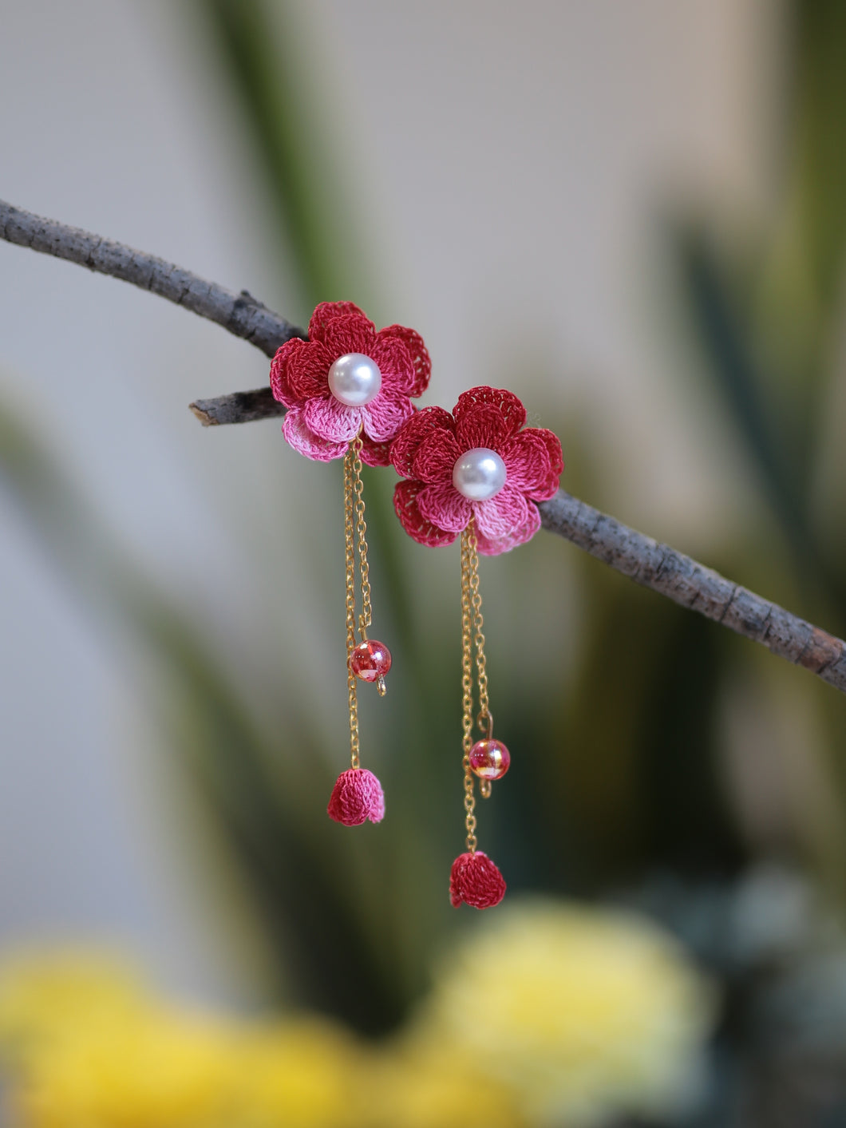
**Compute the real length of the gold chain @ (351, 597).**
0.05 m

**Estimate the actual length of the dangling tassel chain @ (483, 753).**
0.05 m

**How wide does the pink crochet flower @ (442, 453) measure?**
0.02 m

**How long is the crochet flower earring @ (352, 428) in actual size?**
0.07 m

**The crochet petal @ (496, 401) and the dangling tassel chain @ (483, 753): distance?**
0.05 m

